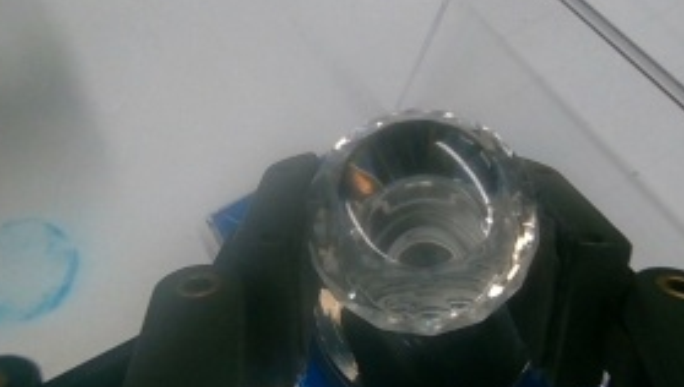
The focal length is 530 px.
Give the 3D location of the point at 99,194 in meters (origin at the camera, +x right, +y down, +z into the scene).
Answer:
(-0.103, 0.000, 0.231)

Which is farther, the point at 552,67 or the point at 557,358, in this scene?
the point at 552,67

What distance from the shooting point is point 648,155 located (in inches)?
8.66

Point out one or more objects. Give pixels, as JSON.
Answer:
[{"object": "clear faceted stamp", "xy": [422, 214]}]

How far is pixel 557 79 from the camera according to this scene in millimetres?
241

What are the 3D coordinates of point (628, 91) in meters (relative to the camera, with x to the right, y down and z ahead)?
(0.131, -0.046, 0.236)

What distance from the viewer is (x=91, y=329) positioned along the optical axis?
0.671 feet

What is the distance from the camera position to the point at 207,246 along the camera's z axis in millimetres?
216

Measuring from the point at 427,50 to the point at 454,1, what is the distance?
3.6 centimetres

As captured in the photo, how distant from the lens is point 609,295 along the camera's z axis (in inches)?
3.00

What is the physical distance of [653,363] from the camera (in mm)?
61

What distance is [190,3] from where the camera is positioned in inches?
11.03

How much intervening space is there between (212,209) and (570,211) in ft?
0.547

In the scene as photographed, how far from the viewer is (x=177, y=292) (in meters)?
0.073

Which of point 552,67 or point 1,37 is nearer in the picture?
point 552,67

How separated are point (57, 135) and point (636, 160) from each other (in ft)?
0.840

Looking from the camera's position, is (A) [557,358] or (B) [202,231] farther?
(B) [202,231]

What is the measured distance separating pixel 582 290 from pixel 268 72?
20.5cm
